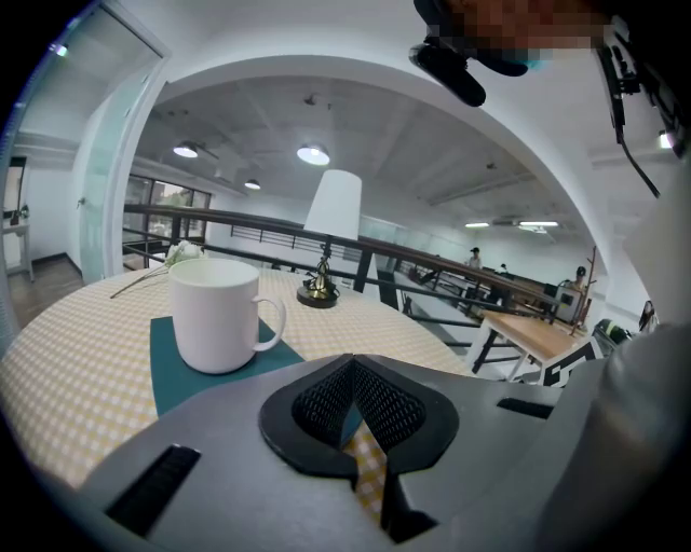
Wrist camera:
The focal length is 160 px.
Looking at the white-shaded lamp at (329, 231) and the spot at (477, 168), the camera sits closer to the white-shaded lamp at (329, 231).
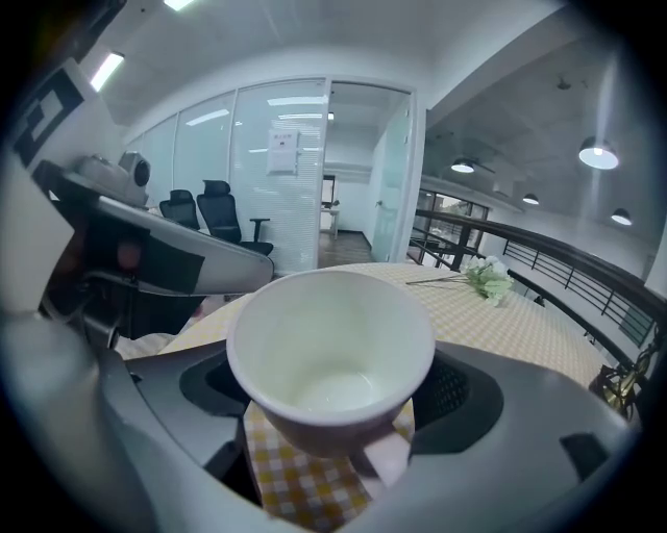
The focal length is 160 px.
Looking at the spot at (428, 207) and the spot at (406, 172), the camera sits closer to the spot at (406, 172).
